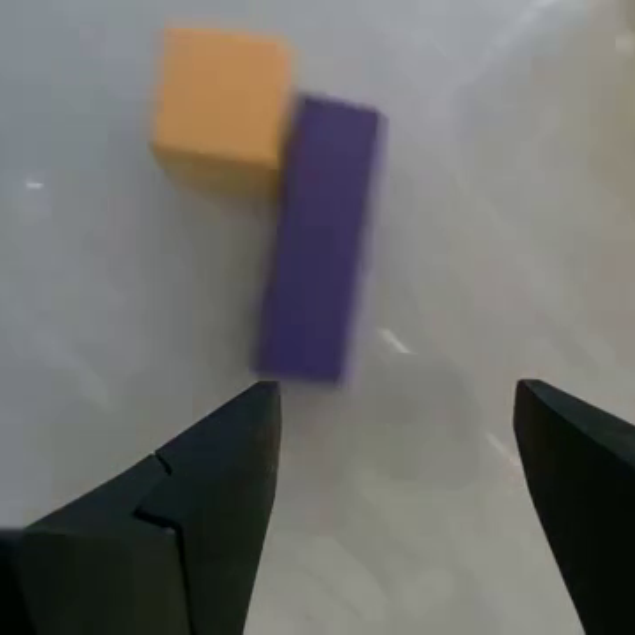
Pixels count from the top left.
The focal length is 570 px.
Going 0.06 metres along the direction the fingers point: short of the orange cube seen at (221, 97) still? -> no
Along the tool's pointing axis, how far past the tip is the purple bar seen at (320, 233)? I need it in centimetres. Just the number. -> 4.8
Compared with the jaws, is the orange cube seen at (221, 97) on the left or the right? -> left
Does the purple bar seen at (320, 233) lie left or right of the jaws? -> left
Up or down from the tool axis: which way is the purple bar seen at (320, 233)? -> up
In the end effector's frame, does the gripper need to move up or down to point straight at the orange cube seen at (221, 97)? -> up
